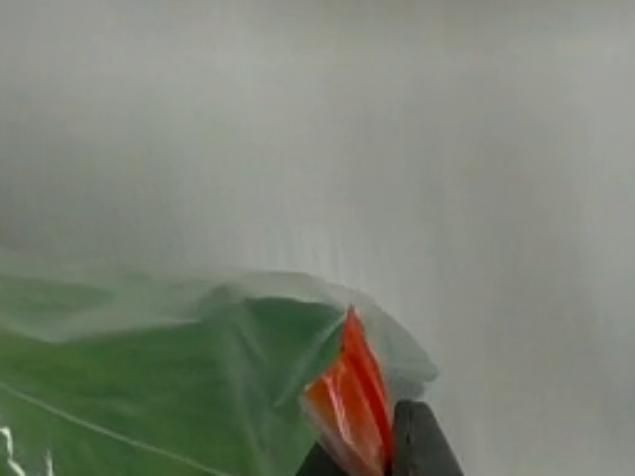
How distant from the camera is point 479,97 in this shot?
404 millimetres

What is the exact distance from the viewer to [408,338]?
1.261 feet

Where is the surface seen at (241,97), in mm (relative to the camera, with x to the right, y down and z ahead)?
(-27, -51, 366)

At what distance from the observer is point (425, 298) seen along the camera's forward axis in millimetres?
389

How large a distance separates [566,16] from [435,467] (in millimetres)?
346

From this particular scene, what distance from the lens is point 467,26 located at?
404mm

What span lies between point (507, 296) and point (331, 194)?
3.48 inches

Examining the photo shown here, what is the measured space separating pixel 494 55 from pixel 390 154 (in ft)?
0.216

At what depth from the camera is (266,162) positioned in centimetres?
36.8

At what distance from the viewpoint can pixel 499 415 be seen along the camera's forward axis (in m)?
0.397

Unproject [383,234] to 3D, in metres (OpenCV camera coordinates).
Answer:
(0.026, -0.001, 0.384)

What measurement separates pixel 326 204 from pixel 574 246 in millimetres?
116

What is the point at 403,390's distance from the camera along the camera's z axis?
0.383m

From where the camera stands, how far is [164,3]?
358mm

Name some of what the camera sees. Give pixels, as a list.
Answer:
- bag [68,353]
